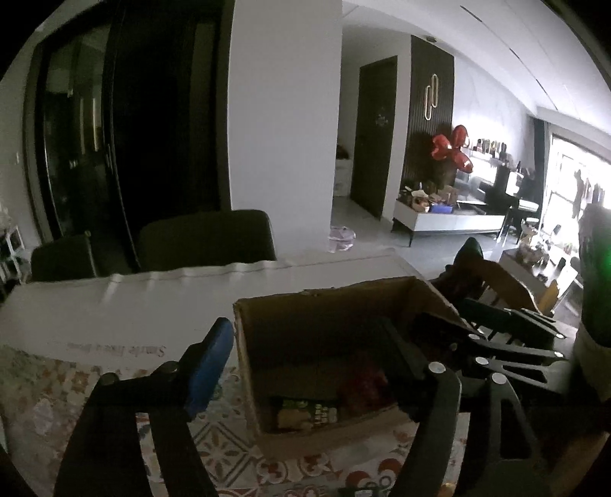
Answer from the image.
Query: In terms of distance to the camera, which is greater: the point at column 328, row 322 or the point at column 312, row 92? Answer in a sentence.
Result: Of the point at column 328, row 322 and the point at column 312, row 92, the one sitting further away is the point at column 312, row 92.
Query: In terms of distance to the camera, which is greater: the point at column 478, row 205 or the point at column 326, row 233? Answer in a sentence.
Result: Of the point at column 478, row 205 and the point at column 326, row 233, the one sitting further away is the point at column 478, row 205.
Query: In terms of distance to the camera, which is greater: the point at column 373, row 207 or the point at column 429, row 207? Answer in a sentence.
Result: Of the point at column 373, row 207 and the point at column 429, row 207, the one sitting further away is the point at column 373, row 207.
